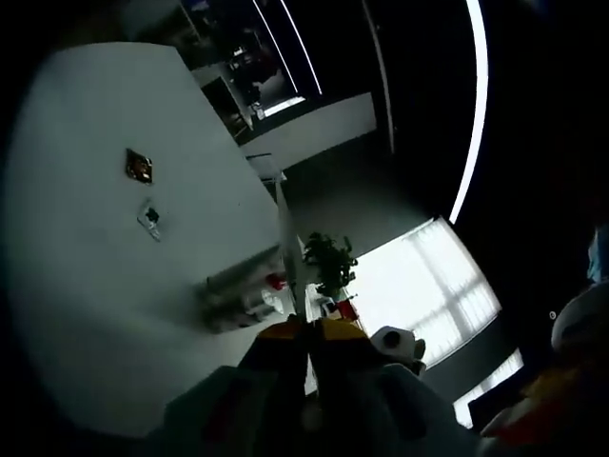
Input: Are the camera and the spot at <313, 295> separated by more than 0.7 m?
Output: Yes
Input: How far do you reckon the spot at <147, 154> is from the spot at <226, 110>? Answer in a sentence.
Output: A string stretched from the spot at <147, 154> to the spot at <226, 110> would measure 3.26 m.
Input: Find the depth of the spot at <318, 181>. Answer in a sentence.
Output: From where the picture was taken, the spot at <318, 181> is about 3.47 m away.
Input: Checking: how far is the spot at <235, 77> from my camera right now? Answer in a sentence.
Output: The estimated depth of the spot at <235, 77> from the camera is 2.74 m.
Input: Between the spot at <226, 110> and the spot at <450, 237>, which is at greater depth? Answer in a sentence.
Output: Between the spot at <226, 110> and the spot at <450, 237>, the one lying at greater depth is the spot at <226, 110>.
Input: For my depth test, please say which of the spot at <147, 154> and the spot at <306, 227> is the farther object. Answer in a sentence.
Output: Of the two, the spot at <147, 154> and the spot at <306, 227>, the farther is the spot at <306, 227>.
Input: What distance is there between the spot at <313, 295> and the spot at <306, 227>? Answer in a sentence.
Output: The direct distance between the spot at <313, 295> and the spot at <306, 227> works out to 1.95 m.
